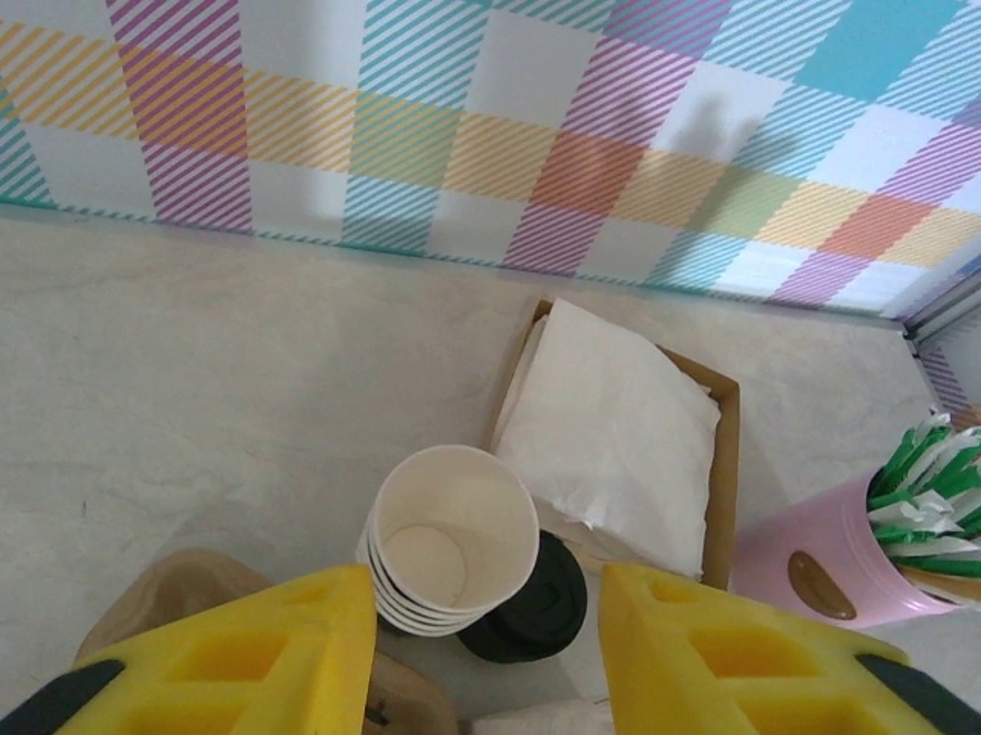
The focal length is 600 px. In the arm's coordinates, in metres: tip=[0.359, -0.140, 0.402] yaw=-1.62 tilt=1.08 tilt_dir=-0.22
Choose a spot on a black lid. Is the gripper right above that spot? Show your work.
Black lid: pixel (537, 602)
Going straight down, the gripper lands at: (318, 733)
Gap right in the image ~ 0.130 m
Gap up in the image ~ 0.075 m
Image right, in the arm's axes = (cos(yaw), sin(yaw)) = (cos(-1.62), sin(-1.62)) = (-0.049, -0.999)
Image up, in the arm's axes = (-sin(yaw), cos(yaw)) = (0.999, -0.049)
Move = gap right * image right + gap up * image up = 0.130 * (-0.049, -0.999) + 0.075 * (0.999, -0.049) = (0.069, -0.134) m
Target = tip + move = (0.359, -0.140) + (0.069, -0.134) = (0.428, -0.274) m
Distance to move = sqrt(0.069**2 + (-0.134)**2) = 0.151 m
Lined up (within 0.02 m)? 0.151 >= 0.02, so no
